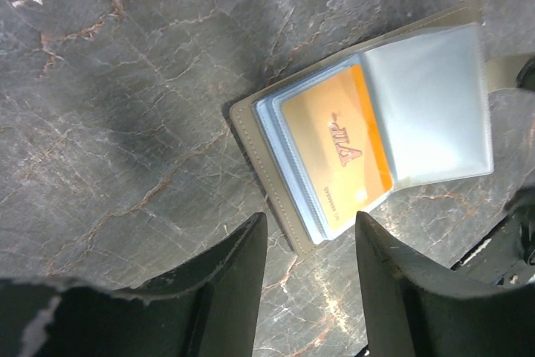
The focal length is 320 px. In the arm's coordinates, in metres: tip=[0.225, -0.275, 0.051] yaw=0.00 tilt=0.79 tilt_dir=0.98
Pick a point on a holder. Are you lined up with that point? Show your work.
Holder: at (250, 128)
Going straight down, the gripper lands at: (278, 198)
Offset right in the picture: about -0.015 m
Offset up in the picture: about 0.040 m
Picture right, in the arm's axes = (cos(yaw), sin(yaw)) = (cos(0.00), sin(0.00)) = (1.000, 0.000)
Picture up, in the arm's axes = (-sin(yaw), cos(yaw)) = (0.000, 1.000)
Move = offset right * picture right + offset up * picture up = -0.015 * (1.000, 0.000) + 0.040 * (0.000, 1.000) = (-0.015, 0.040) m
Target = tip + move = (0.225, -0.275) + (-0.015, 0.040) = (0.210, -0.235) m
Distance to move = sqrt((-0.015)^2 + 0.040^2) = 0.043 m
Lined up (within 0.02 m)? 0.043 >= 0.02, so no
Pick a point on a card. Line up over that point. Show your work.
Card: at (339, 152)
Going straight down, the gripper lands at: (278, 198)
Offset right in the picture: about 0.036 m
Offset up in the picture: about 0.023 m
Picture right, in the arm's axes = (cos(yaw), sin(yaw)) = (cos(0.00), sin(0.00)) = (1.000, 0.000)
Picture up, in the arm's axes = (-sin(yaw), cos(yaw)) = (0.000, 1.000)
Move = offset right * picture right + offset up * picture up = 0.036 * (1.000, 0.000) + 0.023 * (0.000, 1.000) = (0.036, 0.023) m
Target = tip + move = (0.225, -0.275) + (0.036, 0.023) = (0.261, -0.252) m
Distance to move = sqrt(0.036^2 + 0.023^2) = 0.043 m
Lined up already (within 0.02 m)? 0.043 >= 0.02, so no
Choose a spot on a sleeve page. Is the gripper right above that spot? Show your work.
Sleeve page: at (432, 111)
Going straight down, the gripper lands at: (278, 198)
Offset right in the picture: about 0.089 m
Offset up in the picture: about 0.046 m
Picture right, in the arm's axes = (cos(yaw), sin(yaw)) = (cos(0.00), sin(0.00)) = (1.000, 0.000)
Picture up, in the arm's axes = (-sin(yaw), cos(yaw)) = (0.000, 1.000)
Move = offset right * picture right + offset up * picture up = 0.089 * (1.000, 0.000) + 0.046 * (0.000, 1.000) = (0.089, 0.046) m
Target = tip + move = (0.225, -0.275) + (0.089, 0.046) = (0.314, -0.229) m
Distance to move = sqrt(0.089^2 + 0.046^2) = 0.100 m
Lined up (within 0.02 m)? 0.100 >= 0.02, so no
